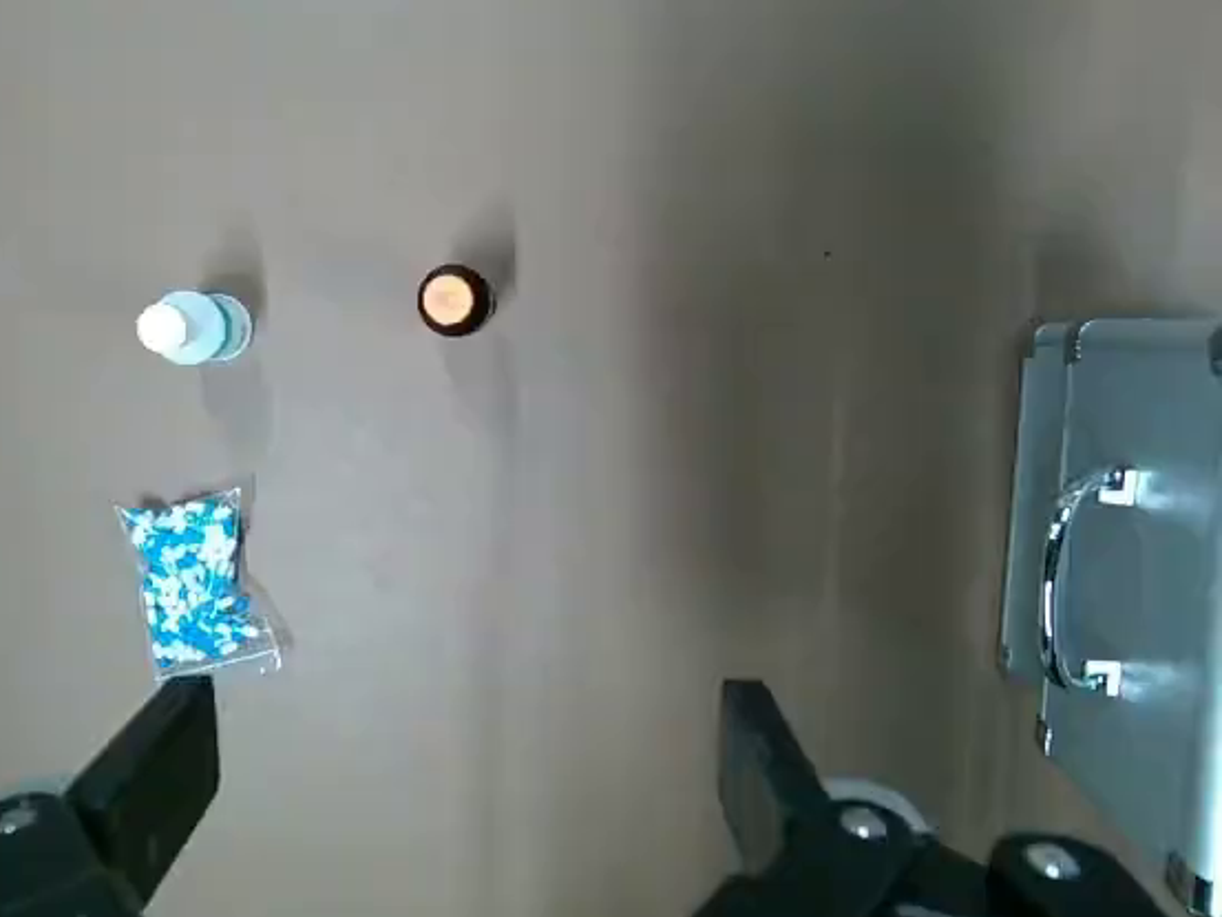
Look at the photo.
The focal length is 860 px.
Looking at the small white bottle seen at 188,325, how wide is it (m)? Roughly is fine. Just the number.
0.04
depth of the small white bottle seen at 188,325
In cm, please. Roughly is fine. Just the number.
51
